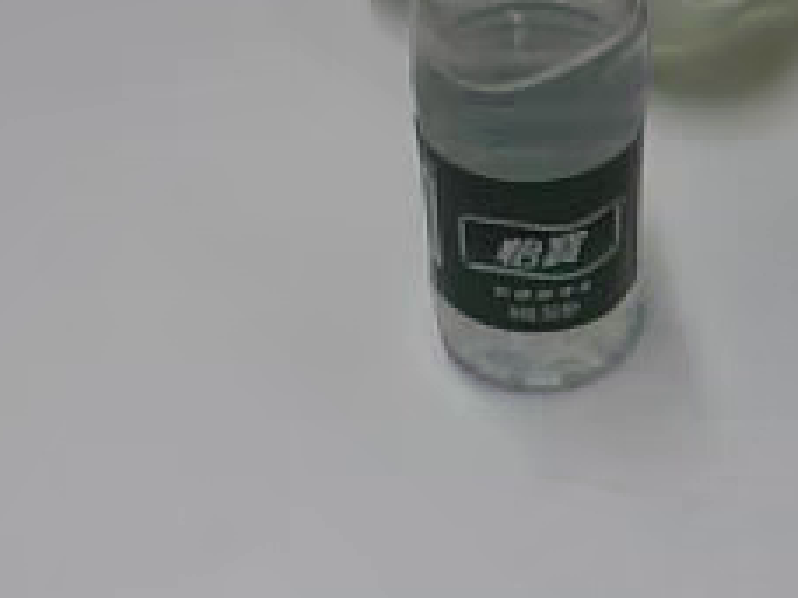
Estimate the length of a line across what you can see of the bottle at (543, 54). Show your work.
Physical span: about 5.6 cm
Endpoints: (414, 54), (645, 54)
Span in the image = 645 - 414 = 231 px
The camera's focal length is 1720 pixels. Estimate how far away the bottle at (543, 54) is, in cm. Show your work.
Distance from the camera = focal length * physical span / span in the image = 1720 * 5.6 / 231 = 41.7 cm
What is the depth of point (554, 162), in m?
0.421
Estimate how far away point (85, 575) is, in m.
0.445
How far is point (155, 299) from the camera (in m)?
0.515
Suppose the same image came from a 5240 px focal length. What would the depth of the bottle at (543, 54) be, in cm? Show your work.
Distance from the camera = focal length * physical span / span in the image = 5240 * 5.6 / 231 = 127.0 cm
